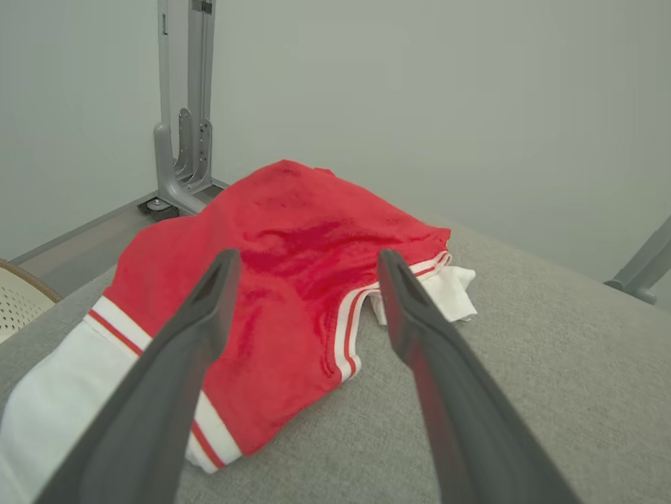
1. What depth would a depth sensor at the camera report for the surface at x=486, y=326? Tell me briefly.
The surface at x=486, y=326 sits about 11.3 inches away.
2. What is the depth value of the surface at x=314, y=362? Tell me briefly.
It's about 8.3 inches away.
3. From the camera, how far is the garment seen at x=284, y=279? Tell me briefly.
About 9.4 inches from the camera.
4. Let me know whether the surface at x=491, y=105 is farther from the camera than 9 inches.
Yes.
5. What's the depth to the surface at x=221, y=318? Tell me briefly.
Somewhere near 3.4 inches.
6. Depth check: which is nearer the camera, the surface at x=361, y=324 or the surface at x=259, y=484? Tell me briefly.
The surface at x=259, y=484 is closest.
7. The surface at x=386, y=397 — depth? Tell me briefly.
Looks like 8.6 inches.
